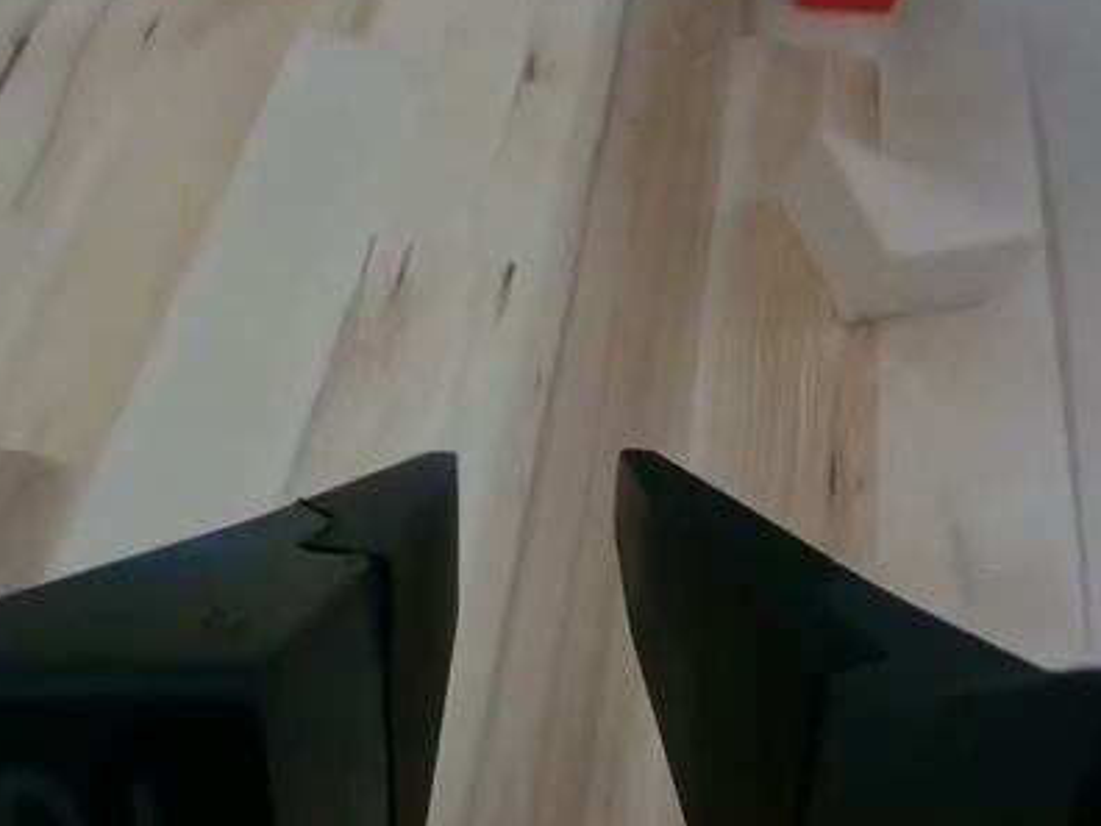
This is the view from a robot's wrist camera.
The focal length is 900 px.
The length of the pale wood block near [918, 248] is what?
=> 57 mm
